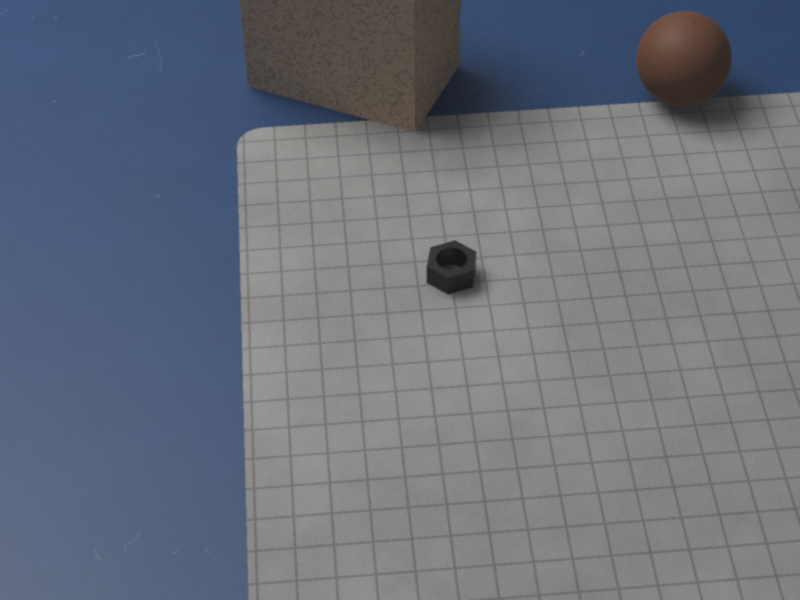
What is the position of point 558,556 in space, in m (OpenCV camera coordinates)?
(0.056, 0.091, 0.582)

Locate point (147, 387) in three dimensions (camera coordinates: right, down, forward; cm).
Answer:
(-9.9, 3.4, 64.0)

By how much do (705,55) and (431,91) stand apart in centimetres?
12.4

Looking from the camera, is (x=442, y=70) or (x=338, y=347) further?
(x=442, y=70)

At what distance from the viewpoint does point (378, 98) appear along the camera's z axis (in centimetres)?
73.7

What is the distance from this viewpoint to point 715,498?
1.965 feet

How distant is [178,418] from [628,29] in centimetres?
31.2

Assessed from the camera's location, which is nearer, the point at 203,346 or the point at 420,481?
the point at 420,481

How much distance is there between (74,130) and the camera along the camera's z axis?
29.44 inches

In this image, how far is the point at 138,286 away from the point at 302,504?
134 millimetres

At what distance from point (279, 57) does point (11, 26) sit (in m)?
0.149

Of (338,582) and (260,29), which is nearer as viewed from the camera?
(338,582)

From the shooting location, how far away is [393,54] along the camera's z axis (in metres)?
0.715

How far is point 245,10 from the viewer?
73.3cm

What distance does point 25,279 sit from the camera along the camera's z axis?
68.2cm

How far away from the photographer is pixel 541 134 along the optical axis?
0.741 metres

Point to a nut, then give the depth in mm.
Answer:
(451, 257), 681 mm

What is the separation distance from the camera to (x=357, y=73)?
73.2cm
